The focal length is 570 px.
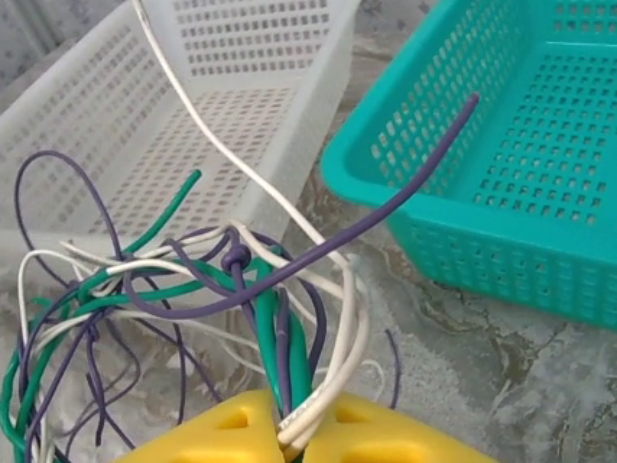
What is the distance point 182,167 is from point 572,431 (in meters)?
0.362

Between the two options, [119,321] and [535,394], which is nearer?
[535,394]

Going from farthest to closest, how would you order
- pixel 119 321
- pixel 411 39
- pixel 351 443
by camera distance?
pixel 119 321
pixel 411 39
pixel 351 443

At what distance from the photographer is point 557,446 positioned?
277mm

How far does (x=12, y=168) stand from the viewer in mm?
430

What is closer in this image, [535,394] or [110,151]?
[535,394]

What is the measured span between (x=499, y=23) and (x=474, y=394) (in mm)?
293

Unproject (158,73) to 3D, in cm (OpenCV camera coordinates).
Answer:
(-15.8, -16.7, 58.0)

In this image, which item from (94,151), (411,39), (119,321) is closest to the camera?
(411,39)

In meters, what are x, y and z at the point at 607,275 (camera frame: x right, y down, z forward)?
(0.131, 0.019, 0.254)

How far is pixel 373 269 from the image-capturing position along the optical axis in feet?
1.241

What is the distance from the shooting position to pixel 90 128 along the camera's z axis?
498 mm

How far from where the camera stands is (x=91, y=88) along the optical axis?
504 mm

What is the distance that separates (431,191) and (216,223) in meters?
0.166

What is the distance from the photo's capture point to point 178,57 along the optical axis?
1.935ft

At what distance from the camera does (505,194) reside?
389mm

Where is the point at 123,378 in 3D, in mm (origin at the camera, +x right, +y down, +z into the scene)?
(-120, 95, 364)

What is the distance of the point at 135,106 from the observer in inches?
21.55

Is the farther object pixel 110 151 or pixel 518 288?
pixel 110 151

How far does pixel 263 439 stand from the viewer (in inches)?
2.96

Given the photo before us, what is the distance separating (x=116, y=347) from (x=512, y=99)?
0.356 metres

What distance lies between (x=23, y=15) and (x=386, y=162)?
2.449 feet

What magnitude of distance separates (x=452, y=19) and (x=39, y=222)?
0.350 meters
